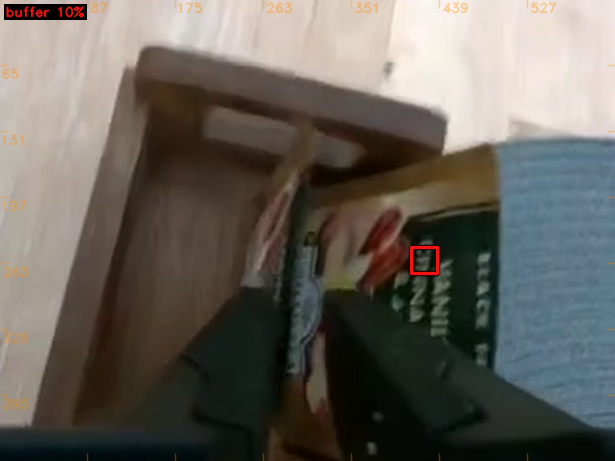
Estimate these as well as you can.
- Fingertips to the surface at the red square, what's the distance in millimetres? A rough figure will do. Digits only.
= 34
